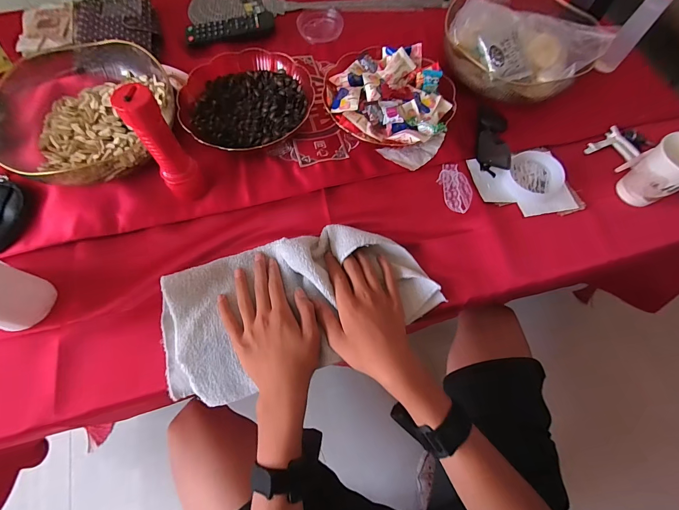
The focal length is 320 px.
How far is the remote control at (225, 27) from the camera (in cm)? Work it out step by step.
Edge pixels: (186, 38), (275, 22)
True span across the line of sight ≈ 15.9 cm
Span in the image = sqrt((275 - 186)^2 + (38 - 22)^2) = 90 px
Distance from the camera = focal length * true span / span in the image = 320 * 15.9 / 90 = 56.5 cm
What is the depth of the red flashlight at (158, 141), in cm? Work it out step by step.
Edge pixels: (123, 85), (198, 198)
True span across the line of sight ≈ 16.6 cm
Span in the image = sqrt((198 - 123)^2 + (198 - 85)^2) = 136 px
Distance from the camera = focal length * true span / span in the image = 320 * 16.6 / 136 = 39.1 cm
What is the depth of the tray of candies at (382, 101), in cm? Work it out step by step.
Edge pixels: (323, 95), (455, 95)
True span across the line of sight ≈ 20.3 cm
Span in the image = 455 - 323 = 132 px
Distance from the camera = focal length * true span / span in the image = 320 * 20.3 / 132 = 49.2 cm
